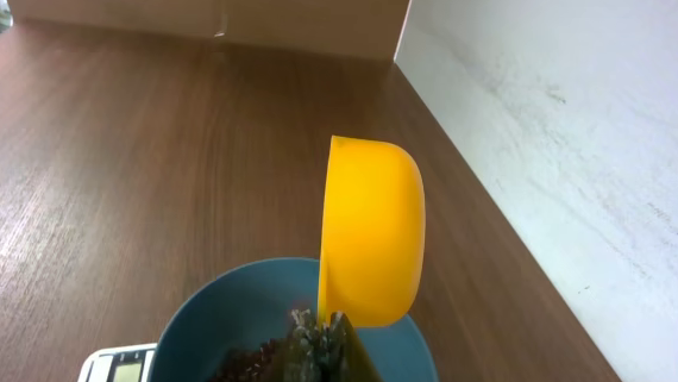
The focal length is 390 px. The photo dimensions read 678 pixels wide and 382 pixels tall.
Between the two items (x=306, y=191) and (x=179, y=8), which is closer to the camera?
(x=306, y=191)

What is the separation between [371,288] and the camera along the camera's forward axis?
0.359 ft

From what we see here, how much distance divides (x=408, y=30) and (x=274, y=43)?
31.5 cm

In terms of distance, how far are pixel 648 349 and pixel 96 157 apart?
0.640 m

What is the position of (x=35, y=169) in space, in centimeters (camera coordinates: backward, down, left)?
(-44.3, -2.5, 36.1)

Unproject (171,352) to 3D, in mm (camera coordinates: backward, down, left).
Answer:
(-230, 98, 101)

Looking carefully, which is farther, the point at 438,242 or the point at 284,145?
the point at 284,145

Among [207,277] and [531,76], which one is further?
[531,76]

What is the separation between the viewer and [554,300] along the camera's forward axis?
17.90 inches

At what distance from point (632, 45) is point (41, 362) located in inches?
23.95

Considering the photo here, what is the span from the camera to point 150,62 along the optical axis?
0.711 meters

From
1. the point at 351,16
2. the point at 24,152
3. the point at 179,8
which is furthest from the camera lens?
the point at 351,16

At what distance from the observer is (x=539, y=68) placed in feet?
1.690

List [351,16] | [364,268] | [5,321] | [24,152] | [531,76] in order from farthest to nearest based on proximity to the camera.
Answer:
1. [351,16]
2. [531,76]
3. [24,152]
4. [5,321]
5. [364,268]

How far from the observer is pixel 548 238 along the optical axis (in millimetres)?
487

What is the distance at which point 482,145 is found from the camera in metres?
0.623

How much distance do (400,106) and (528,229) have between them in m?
0.364

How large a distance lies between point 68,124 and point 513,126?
0.626m

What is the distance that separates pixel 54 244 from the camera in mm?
372

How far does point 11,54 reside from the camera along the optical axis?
0.637m

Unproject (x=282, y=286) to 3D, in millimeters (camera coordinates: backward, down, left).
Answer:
(-293, 72, 43)

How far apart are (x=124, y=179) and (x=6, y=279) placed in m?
0.162

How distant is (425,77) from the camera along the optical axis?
0.819m
